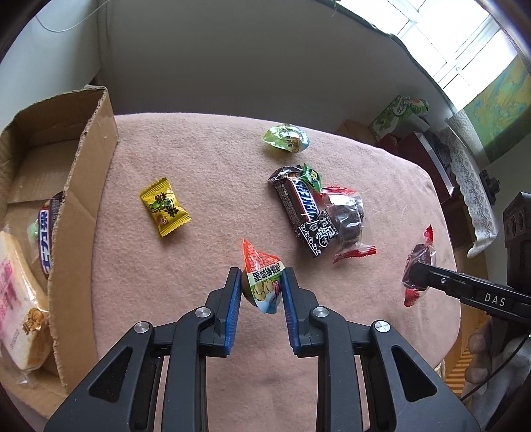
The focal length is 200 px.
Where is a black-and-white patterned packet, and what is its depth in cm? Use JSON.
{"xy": [317, 234], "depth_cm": 16.6}
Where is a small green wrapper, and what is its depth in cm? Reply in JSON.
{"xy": [312, 176], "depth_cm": 19.9}
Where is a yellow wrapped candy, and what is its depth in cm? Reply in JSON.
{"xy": [164, 208], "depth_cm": 14.7}
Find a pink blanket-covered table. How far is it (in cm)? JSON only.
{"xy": [206, 160], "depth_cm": 18.5}
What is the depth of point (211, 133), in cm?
19.8
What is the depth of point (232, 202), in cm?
17.8
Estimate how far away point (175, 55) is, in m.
0.402
